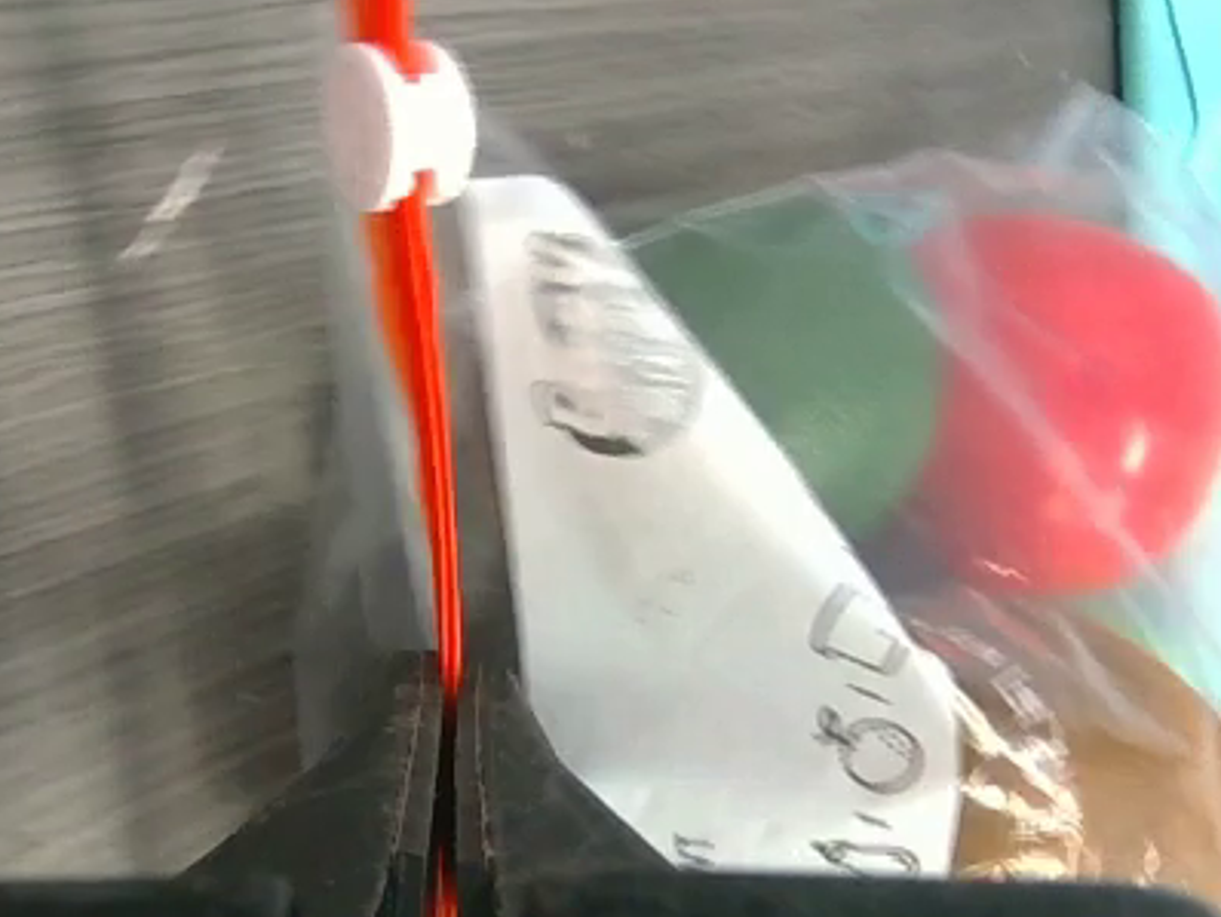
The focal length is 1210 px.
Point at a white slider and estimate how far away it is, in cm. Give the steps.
Location: (391, 127)
Endpoints: (326, 127), (477, 127)
Size in pixels = 477 − 326 = 151 px
True size ≈ 1.5 cm
Distance = focal length × true size ÷ size in pixels = 1210 × 1.5 ÷ 151 = 12.0 cm
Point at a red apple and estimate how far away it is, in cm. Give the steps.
Location: (1093, 372)
Endpoints: (1081, 222), (1081, 587)
Size in pixels = 587 − 222 = 365 px
True size ≈ 7.1 cm
Distance = focal length × true size ÷ size in pixels = 1210 × 7.1 ÷ 365 = 23.5 cm
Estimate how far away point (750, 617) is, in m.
0.168
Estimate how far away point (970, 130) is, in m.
0.297
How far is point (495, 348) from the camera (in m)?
0.155
